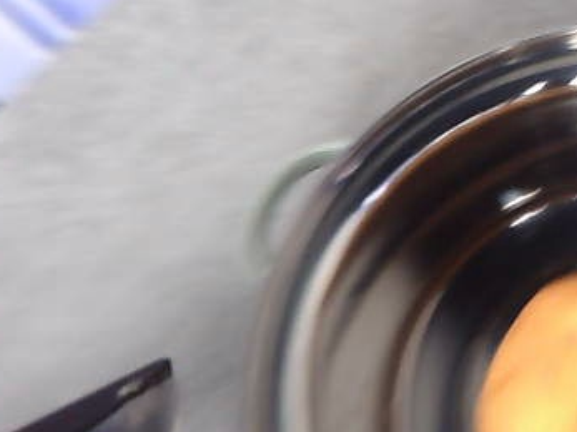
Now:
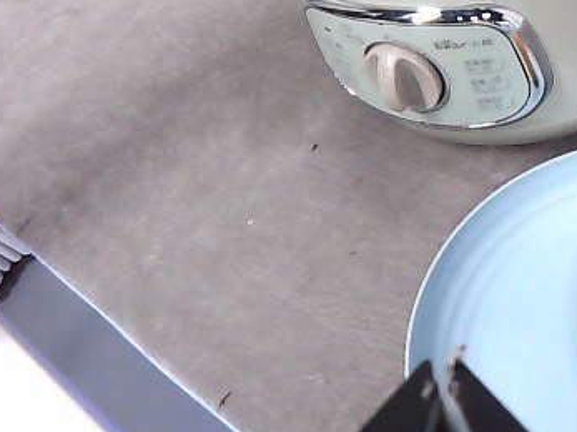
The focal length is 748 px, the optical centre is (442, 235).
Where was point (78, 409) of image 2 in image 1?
out of view
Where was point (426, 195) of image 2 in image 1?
out of view
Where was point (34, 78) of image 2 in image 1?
[32, 314]
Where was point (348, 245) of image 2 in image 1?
out of view
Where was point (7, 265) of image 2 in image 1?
hidden
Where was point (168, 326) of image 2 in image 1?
out of view
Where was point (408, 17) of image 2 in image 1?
out of view
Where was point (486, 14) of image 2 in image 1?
out of view
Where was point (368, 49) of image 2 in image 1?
out of view
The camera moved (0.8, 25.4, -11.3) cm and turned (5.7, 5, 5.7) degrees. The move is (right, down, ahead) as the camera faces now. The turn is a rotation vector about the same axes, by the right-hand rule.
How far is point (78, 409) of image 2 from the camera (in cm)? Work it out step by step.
Same point in image 1: out of view, so can't triangulate
Depth by eye ≈ 42.6 cm
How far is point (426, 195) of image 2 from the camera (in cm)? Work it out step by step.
Same point in image 1: out of view, so can't triangulate
Depth by eye ≈ 41.5 cm
